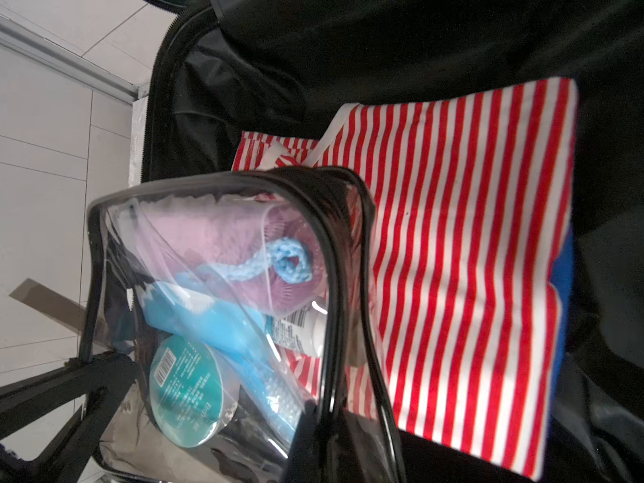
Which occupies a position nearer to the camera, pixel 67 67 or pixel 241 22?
pixel 241 22

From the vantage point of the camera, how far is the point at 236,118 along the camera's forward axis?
0.276 metres

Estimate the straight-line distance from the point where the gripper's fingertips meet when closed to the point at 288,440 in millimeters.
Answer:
59

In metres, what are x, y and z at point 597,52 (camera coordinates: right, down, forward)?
(0.149, -0.095, 0.156)

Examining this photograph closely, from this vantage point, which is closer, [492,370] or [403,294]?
[492,370]

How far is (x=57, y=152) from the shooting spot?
0.496m

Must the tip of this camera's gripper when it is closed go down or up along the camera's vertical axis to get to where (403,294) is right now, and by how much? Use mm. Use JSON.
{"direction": "up", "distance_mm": 24}

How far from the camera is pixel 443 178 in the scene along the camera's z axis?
171 mm

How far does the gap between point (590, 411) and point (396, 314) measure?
10.9cm

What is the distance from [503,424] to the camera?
0.138m

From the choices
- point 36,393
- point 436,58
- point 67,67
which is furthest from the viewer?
point 67,67

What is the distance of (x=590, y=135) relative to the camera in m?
0.152

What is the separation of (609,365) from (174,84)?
1.175ft

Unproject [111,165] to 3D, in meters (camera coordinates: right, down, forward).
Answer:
(-0.438, -0.146, 0.562)

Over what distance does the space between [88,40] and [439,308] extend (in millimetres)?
622

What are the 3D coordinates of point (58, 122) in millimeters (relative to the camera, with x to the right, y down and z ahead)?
(-478, -201, 495)

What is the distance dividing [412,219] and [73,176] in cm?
64.0

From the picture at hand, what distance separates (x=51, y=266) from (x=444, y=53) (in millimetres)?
671

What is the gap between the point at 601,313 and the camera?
142 mm

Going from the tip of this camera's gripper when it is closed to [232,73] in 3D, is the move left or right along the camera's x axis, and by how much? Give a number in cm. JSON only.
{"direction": "left", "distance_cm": 8.2}

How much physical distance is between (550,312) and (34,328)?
71.5 centimetres

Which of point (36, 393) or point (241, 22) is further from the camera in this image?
point (241, 22)

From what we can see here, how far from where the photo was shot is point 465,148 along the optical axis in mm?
166

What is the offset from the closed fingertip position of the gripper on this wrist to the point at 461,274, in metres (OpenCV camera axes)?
(0.083, -0.037, 0.066)

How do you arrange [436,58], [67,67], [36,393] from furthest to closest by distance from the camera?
[67,67]
[436,58]
[36,393]

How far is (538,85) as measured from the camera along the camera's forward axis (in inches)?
5.79

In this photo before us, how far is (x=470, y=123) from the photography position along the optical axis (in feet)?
0.543
